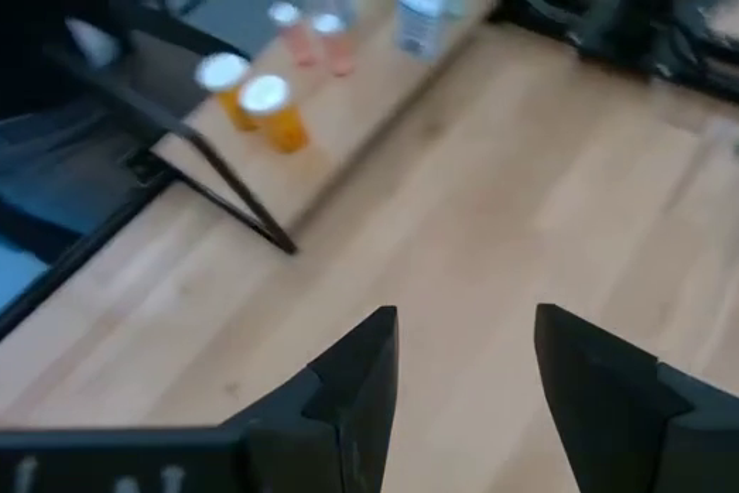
The distance between the lens and the white cap at [222, 69] is 43.0 cm.
Pointing the TCP at the small orange medicine bottle at [266, 93] means moving it in the image up.
Projected onto the approach axis, the distance from the fingertips to the small orange medicine bottle at [266, 93] comes to 35.1 cm.
The side of the gripper that the small orange medicine bottle at [266, 93] is on is the left.
With respect to the gripper tips, the lateral displacement of the white cap at [222, 69] is 21.1 cm left.
